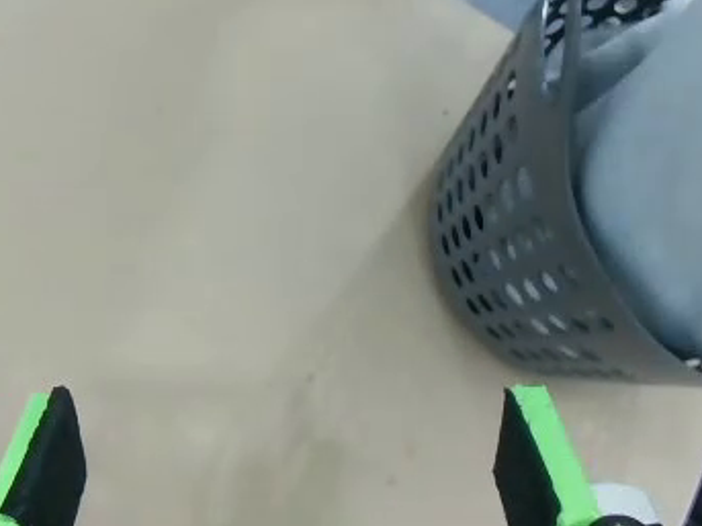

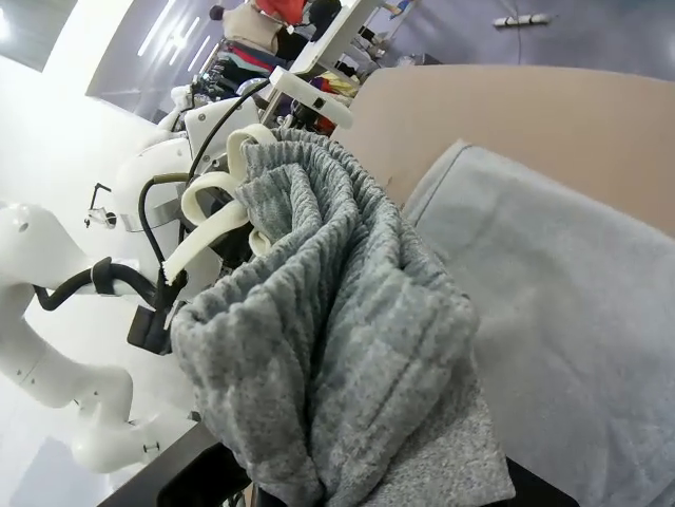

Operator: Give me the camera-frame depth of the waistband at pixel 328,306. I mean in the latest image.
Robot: Somewhere near 10.9 cm.
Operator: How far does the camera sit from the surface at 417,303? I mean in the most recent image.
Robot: 9.0 cm from the camera.
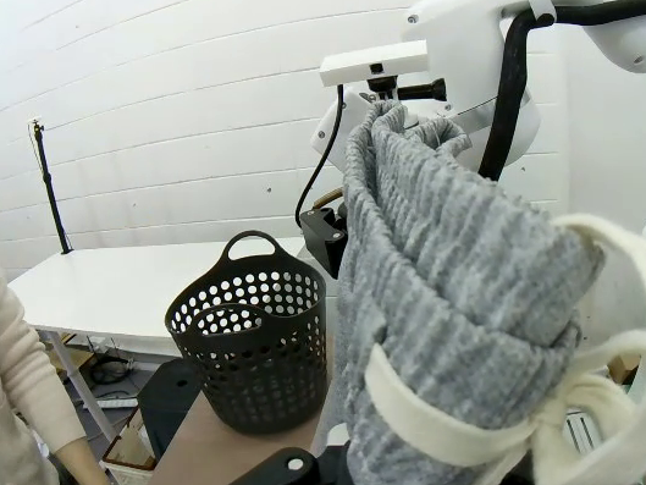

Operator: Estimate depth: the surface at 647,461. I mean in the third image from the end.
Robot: The depth is 49.3 cm.
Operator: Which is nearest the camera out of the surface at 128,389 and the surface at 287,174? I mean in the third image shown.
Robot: The closer one is the surface at 287,174.
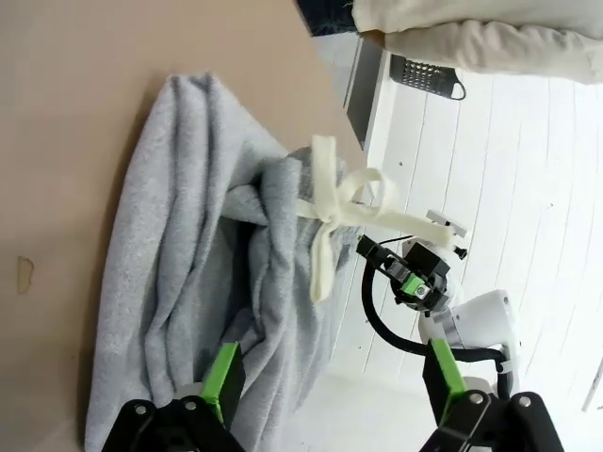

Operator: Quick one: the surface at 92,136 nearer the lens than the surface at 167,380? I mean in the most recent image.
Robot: Yes.
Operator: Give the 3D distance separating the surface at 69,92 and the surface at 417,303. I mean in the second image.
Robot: Somewhere around 431.6 cm.
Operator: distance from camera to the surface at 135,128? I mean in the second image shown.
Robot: Approximately 340.0 cm.
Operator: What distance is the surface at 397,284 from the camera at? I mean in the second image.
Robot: Approximately 9.6 cm.
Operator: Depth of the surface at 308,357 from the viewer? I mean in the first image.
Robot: Maybe 44.6 cm.
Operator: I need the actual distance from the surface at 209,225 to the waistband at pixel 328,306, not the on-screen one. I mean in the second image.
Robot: I'd say 10.8 cm.
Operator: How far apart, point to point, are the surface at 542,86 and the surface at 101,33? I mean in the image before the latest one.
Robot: Best guess: 181.2 cm.
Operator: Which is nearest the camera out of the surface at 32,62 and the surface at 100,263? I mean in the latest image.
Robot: The surface at 32,62.
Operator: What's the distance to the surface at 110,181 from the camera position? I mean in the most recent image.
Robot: Somewhere near 10.9 cm.
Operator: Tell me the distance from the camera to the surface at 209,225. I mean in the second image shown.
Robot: I'd say 19.0 cm.
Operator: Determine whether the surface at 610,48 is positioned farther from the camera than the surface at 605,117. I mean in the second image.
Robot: Yes.
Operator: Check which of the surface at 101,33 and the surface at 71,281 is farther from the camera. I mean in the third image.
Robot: The surface at 101,33 is farther.
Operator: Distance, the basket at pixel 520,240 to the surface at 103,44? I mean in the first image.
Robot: Looks like 29.7 cm.
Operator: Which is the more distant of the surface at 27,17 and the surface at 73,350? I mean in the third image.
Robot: The farther one is the surface at 73,350.
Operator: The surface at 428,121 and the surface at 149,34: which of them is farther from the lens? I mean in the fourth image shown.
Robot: The surface at 428,121 is deeper.
